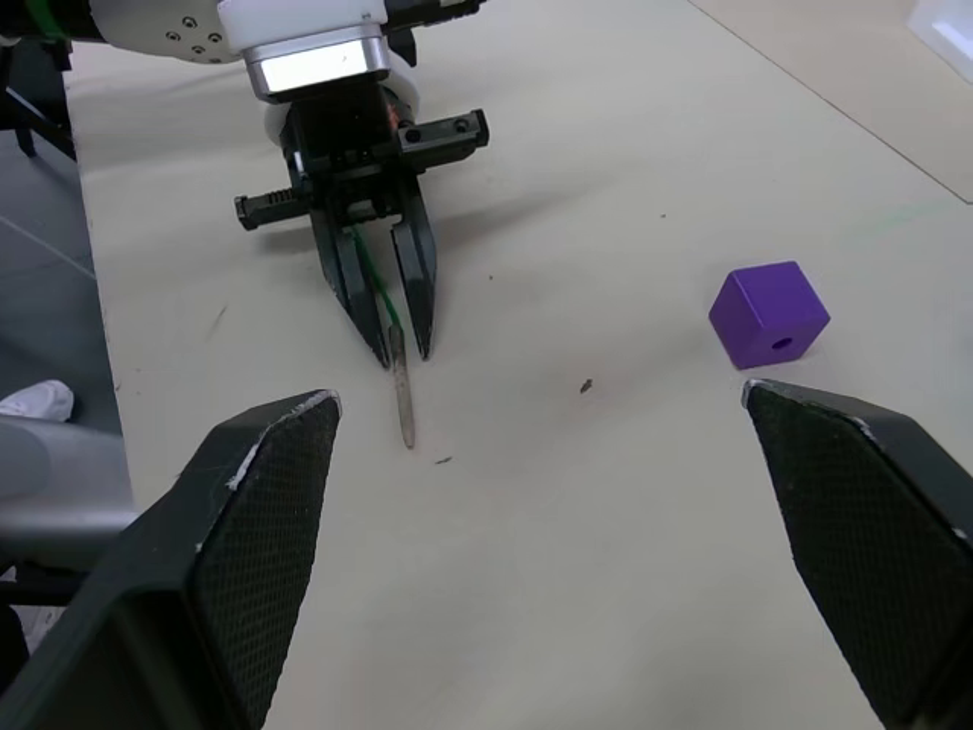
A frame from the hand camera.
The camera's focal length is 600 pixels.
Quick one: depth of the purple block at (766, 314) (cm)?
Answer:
Looks like 21.5 cm.
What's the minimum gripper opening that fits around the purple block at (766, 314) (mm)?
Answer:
About 39 mm across.
